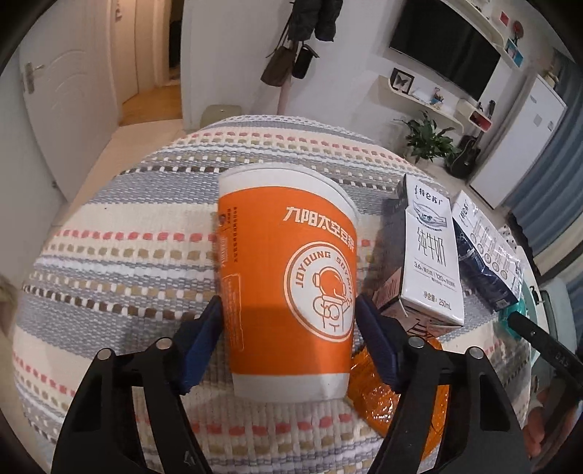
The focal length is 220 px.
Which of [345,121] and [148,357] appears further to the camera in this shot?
[345,121]

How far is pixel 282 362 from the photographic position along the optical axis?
8.2 cm

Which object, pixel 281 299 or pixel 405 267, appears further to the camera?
pixel 405 267

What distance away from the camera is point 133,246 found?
0.461 feet

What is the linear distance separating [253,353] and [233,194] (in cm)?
7.4

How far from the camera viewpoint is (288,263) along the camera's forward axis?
0.093 meters

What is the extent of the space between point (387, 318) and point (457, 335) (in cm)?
14.6

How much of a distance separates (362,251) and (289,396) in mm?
133

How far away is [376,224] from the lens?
202mm

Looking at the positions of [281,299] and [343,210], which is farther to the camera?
[343,210]

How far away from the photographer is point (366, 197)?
219 mm

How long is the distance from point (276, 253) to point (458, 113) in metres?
2.363

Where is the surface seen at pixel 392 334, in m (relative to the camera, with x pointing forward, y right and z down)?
(0.080, 0.041, 0.038)

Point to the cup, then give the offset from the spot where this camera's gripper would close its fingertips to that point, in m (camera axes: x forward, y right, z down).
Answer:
[288,277], offset (-0.039, -0.001, -0.020)

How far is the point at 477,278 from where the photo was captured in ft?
0.553

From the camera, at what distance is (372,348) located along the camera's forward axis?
0.285 feet

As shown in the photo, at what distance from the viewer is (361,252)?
0.595ft

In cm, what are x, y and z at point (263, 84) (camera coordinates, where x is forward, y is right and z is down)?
(124.1, -19.1, -105.9)
